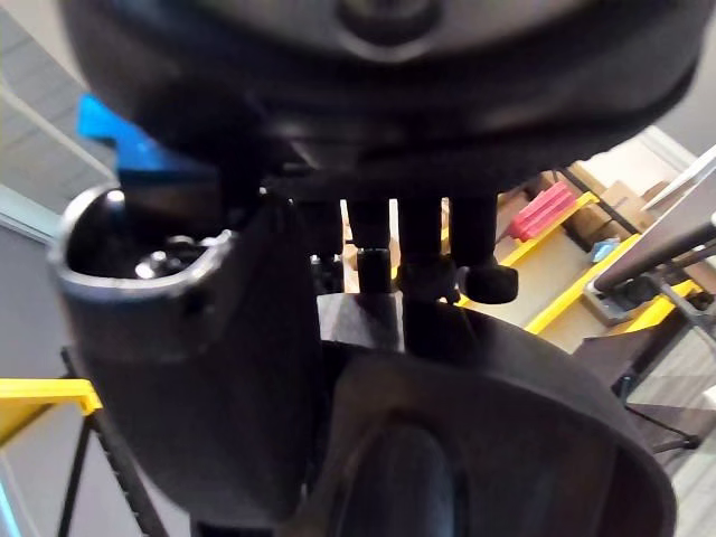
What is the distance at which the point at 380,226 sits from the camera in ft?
0.392

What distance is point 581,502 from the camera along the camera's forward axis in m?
0.097

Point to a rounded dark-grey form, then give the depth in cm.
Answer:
(180, 370), 4.8 cm

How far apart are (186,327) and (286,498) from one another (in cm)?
4.8

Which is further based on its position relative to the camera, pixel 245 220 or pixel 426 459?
pixel 426 459

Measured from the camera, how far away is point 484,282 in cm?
12.0

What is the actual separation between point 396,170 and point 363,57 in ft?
0.070

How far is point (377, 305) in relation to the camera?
9.9cm

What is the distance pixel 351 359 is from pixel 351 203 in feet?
0.195

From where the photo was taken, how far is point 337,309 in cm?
9.6

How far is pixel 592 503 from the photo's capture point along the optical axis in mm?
98

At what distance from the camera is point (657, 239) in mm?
1211

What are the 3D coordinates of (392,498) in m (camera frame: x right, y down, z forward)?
(0.006, 0.055, 0.084)

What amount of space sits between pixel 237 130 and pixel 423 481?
89mm

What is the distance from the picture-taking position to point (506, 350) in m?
0.089

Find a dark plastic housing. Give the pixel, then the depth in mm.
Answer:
(503, 414), 82 mm

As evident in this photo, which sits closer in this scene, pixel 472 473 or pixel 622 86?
pixel 622 86

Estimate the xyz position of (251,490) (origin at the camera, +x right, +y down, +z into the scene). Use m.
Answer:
(-0.022, 0.041, 0.064)

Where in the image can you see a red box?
(549, 209)
